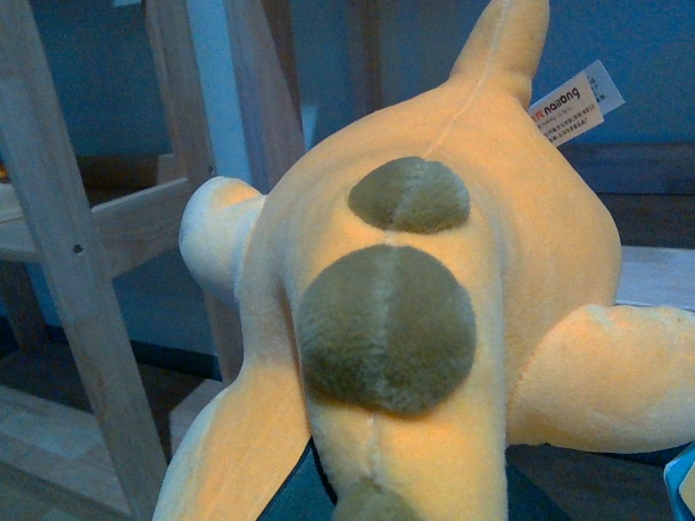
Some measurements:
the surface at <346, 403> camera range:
6 centimeters
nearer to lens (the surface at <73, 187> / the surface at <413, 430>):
The surface at <413, 430>
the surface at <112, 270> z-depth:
46 centimeters
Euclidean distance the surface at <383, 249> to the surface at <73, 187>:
42 centimeters
